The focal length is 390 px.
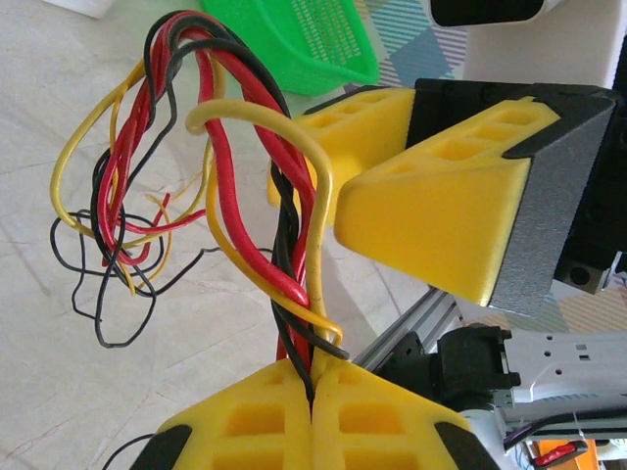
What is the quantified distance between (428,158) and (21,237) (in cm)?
26.3

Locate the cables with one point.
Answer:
[294, 226]

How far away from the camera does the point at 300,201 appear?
8.0cm

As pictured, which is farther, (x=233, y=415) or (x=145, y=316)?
(x=145, y=316)

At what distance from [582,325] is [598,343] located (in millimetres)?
324

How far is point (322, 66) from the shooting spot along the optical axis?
0.43 m

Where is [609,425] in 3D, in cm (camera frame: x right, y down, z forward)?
(46.7, 29.3, 59.0)

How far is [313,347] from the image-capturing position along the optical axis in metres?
0.08

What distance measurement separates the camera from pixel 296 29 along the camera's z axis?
2.019ft

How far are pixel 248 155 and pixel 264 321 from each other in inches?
7.42

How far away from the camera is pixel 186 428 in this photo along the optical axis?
6.2 cm

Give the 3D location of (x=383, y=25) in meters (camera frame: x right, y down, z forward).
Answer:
(0.143, -0.398, 0.721)

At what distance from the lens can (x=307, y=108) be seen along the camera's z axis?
1.878 feet

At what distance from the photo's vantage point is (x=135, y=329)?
0.909 feet

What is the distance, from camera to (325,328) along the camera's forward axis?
81 millimetres

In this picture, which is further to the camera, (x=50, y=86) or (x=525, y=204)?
(x=50, y=86)

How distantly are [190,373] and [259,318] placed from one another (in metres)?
0.09

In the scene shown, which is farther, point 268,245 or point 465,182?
point 268,245
